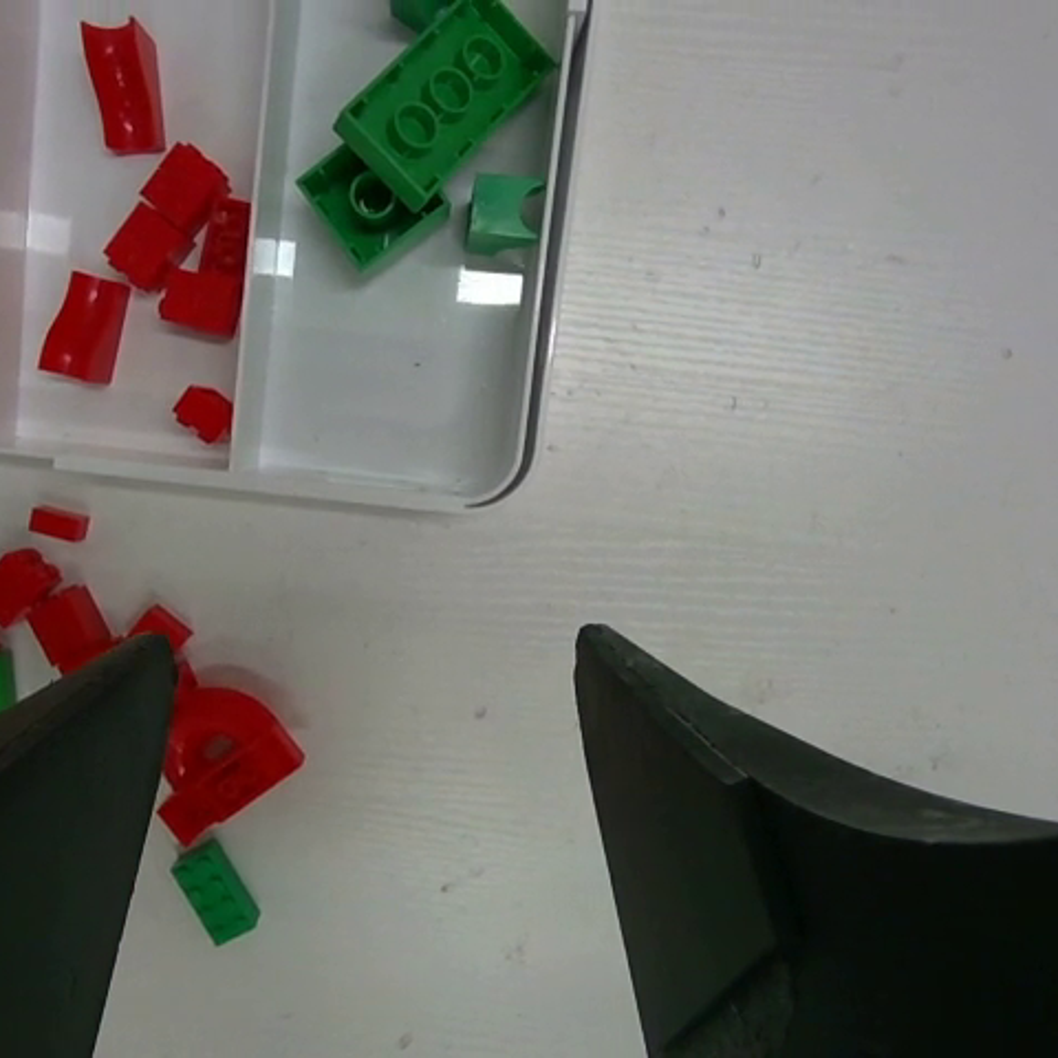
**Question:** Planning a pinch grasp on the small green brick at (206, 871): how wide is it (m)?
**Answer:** around 0.019m

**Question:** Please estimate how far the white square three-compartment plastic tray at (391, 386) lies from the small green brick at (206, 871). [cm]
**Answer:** around 17.2cm

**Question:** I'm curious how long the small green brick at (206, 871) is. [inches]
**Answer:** around 1.3in

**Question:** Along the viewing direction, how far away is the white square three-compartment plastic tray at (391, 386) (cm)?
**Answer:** around 27.5cm

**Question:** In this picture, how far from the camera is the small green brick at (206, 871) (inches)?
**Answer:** around 11.5in

